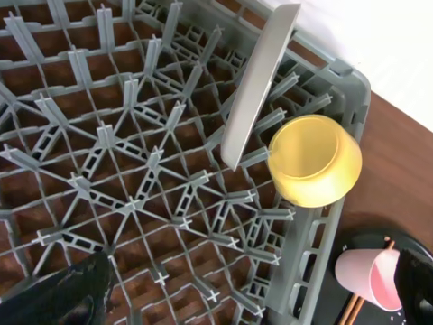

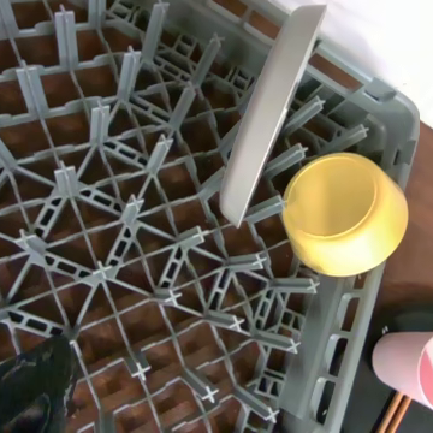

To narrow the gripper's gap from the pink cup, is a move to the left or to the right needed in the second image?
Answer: Right
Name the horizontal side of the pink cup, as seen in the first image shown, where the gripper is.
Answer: Left
